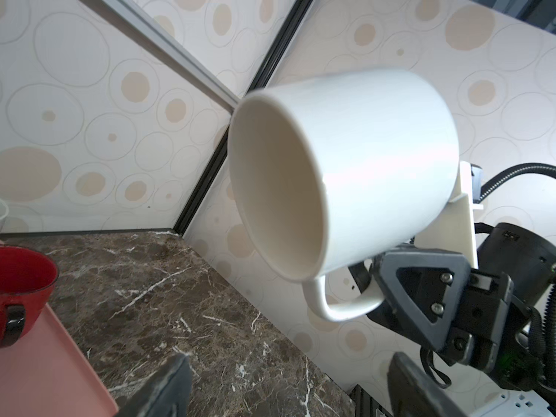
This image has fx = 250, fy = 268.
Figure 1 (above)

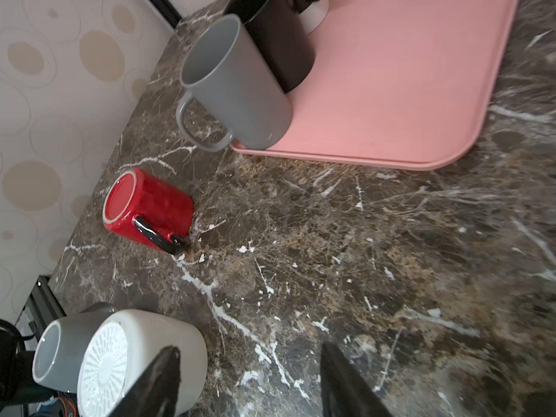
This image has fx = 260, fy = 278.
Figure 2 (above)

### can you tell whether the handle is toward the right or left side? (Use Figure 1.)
left

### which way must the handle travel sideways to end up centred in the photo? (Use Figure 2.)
right

